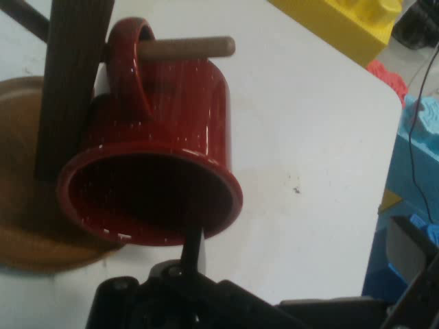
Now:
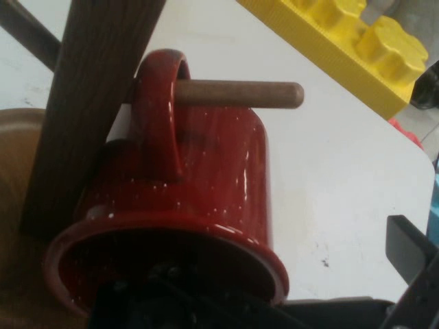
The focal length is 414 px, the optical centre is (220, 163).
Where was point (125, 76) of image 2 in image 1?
[99, 41]
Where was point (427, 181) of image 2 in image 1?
[394, 115]
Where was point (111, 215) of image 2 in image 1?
[101, 146]
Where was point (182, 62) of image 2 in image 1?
[145, 26]
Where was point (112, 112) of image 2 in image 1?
[94, 70]
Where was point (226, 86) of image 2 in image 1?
[177, 43]
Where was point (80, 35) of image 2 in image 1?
[62, 14]
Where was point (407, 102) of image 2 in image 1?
[386, 44]
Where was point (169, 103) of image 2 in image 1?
[134, 59]
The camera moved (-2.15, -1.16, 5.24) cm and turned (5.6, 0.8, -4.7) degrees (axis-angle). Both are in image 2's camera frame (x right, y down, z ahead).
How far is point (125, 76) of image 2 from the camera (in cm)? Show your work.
Same point in image 1: (99, 41)
Lens distortion: small
Without the rotation = (99, 41) rotated by (-5.6, -0.8, 4.7) degrees = (104, 74)
Disparity in x = 104 - 125 = -21 px
Pixels from centre = 104 - 220 = -116 px
Depth = (focal length * move right - pixels from centre * move ahead) / disparity = (414 * (-2.15) - (-116) * 5.24) / (-21) = (-890.1 - (-607.84)) / (-21) = -282.26 / (-21) = 13.4 cm
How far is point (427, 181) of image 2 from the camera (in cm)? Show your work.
Same point in image 1: (394, 115)
Lens distortion: small
Without the rotation = (394, 115) rotated by (-5.6, -0.8, 4.7) degrees = (388, 170)
Disparity in x = 388 - 427 = -39 px
Pixels from centre = 388 - 220 = 168 px
Depth = (focal length * move right - pixels from centre * move ahead) / disparity = (414 * (-2.15) - 168 * 5.24) / (-39) = (-890.1 - 880.32) / (-39) = -1770.42 / (-39) = 45.4 cm
